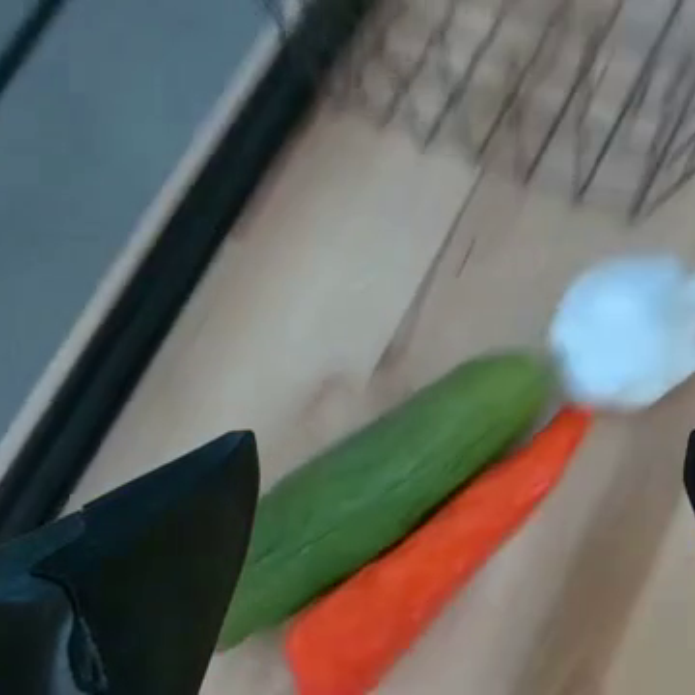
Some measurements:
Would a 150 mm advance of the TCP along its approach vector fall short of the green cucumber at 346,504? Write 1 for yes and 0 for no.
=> 0
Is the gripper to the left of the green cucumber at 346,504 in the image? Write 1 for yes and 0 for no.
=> 0
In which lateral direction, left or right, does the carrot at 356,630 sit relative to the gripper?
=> Looks like left.
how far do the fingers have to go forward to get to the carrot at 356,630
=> Looks like 6.9 cm.
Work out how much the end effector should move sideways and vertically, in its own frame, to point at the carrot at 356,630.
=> Shift 3.0 cm to the left and 10.4 cm down.
